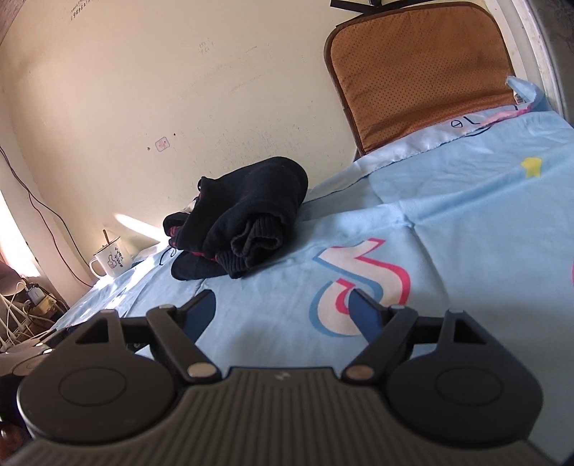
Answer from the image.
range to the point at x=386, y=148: 40 cm
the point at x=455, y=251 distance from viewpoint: 16 cm
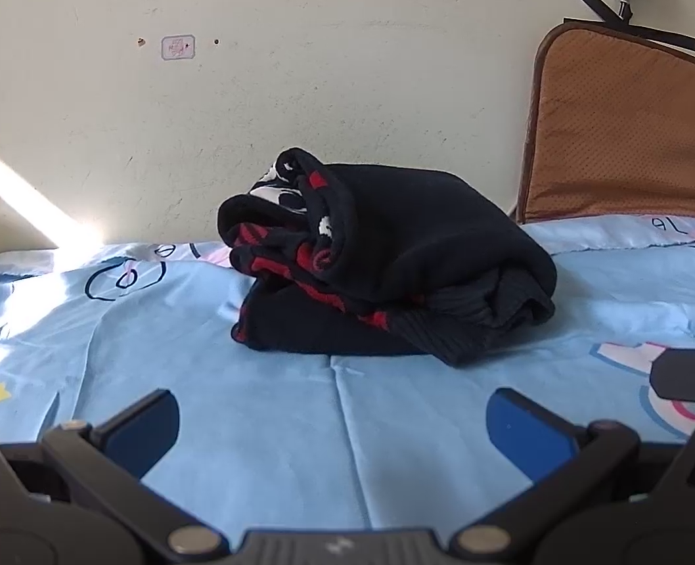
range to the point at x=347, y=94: 46 cm
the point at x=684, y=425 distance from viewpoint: 19 cm
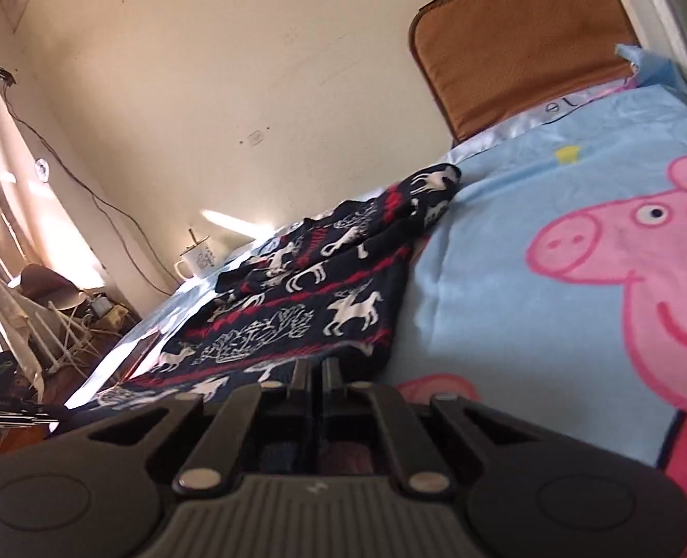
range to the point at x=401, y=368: 25 cm
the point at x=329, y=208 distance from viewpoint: 79 cm
